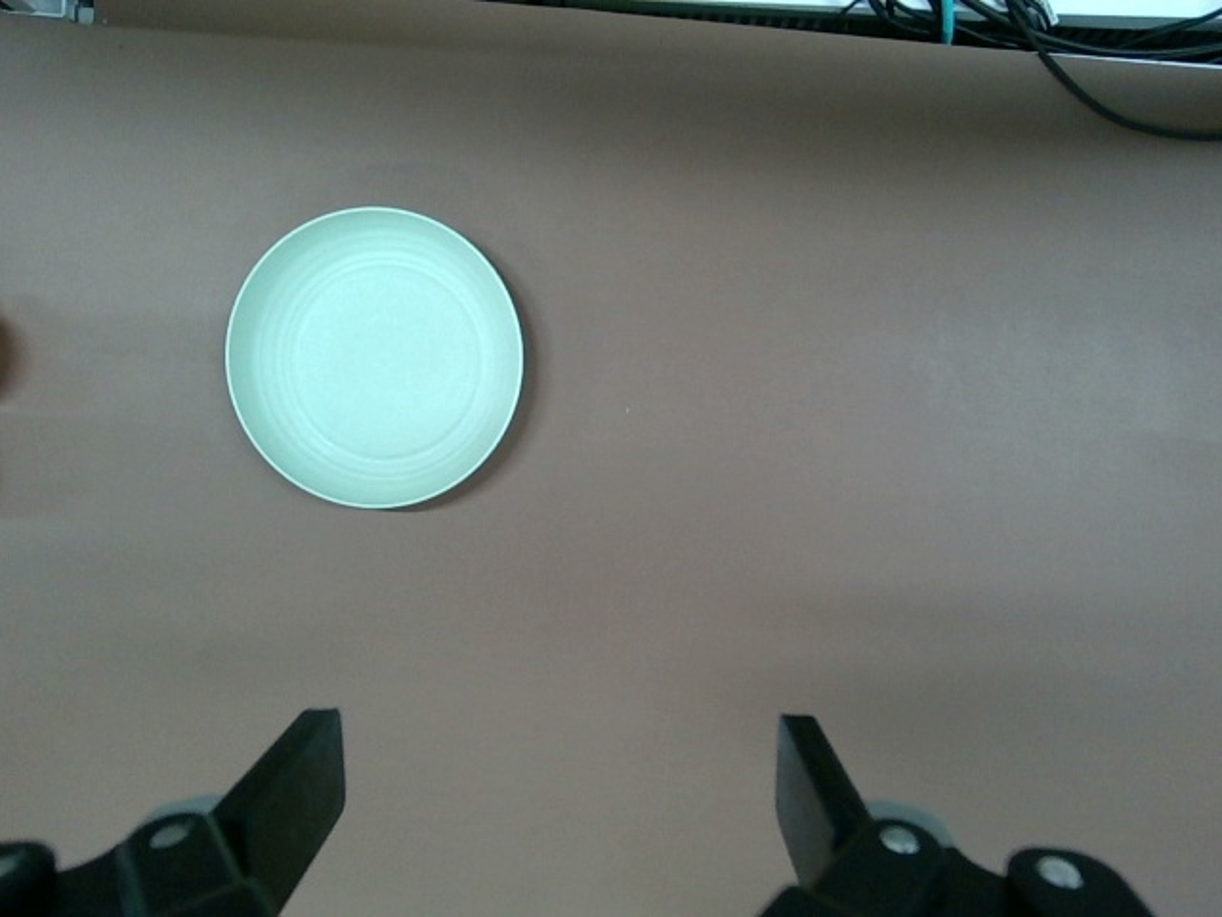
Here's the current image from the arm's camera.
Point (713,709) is 0.0 cm above the table.
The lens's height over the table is 58.0 cm.
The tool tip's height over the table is 41.7 cm.
